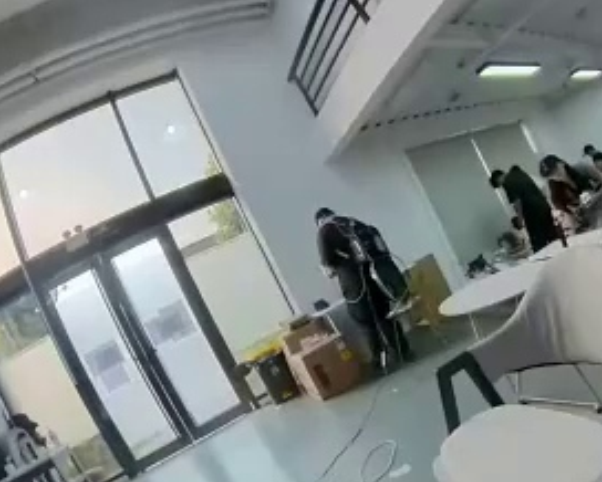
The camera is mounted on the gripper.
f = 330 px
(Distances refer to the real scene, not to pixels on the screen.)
**Question:** How far do you reckon the spot at pixel (85,246) is from the spot at pixel (403,228)? No need to be exact. Spell it out.
**Answer:** three hundred ninety-three centimetres

**Question:** I'd like the distance from the camera to the spot at pixel (388,423). No need to be exact. Spell it out.
**Answer:** one hundred eighty-three centimetres

**Question:** What is the Euclidean distance between the spot at pixel (209,253) and the spot at pixel (109,155)? No need to be exact. Spell it out.
**Answer:** one hundred eighty centimetres

